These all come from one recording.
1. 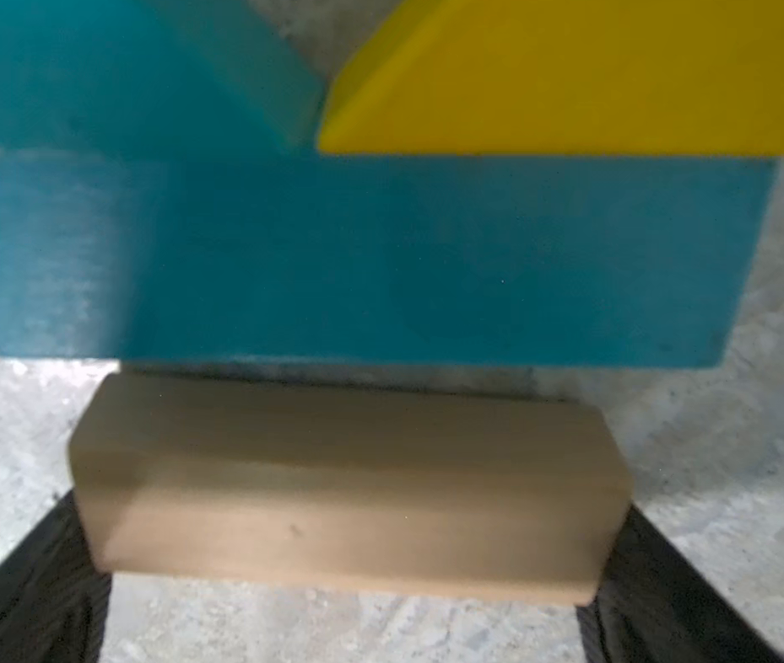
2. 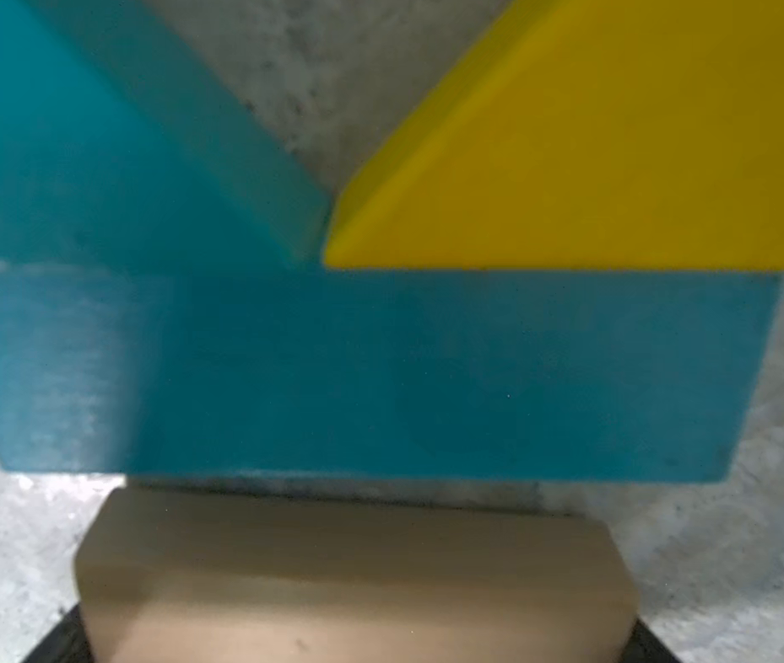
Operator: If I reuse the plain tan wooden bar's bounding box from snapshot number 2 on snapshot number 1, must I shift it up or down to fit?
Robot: up
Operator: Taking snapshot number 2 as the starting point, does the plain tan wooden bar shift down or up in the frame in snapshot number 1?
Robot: up
